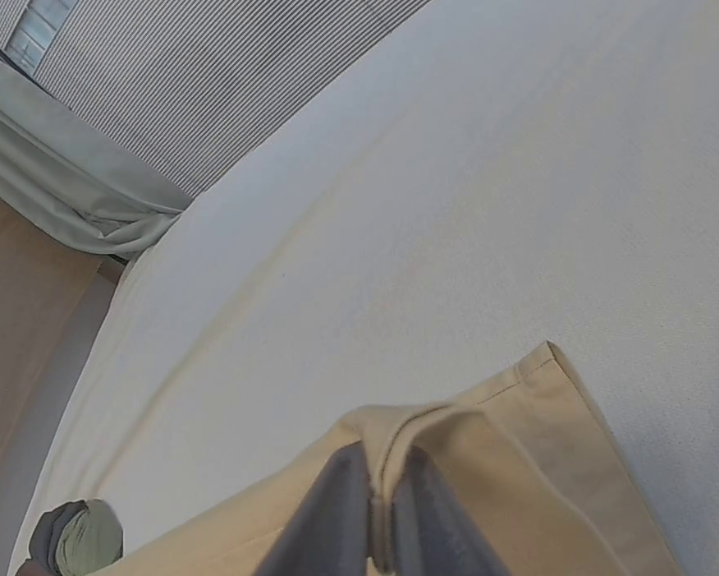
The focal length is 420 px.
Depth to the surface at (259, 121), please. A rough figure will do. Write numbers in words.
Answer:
forty-three inches
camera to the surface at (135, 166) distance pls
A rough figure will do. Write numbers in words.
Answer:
forty-three inches
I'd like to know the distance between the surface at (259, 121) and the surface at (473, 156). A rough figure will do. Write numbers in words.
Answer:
thirty-five inches
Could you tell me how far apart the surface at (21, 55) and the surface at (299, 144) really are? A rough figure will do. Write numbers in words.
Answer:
thirty-seven inches
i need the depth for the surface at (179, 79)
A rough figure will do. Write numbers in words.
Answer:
forty inches
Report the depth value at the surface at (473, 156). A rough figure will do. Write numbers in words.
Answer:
fourteen inches
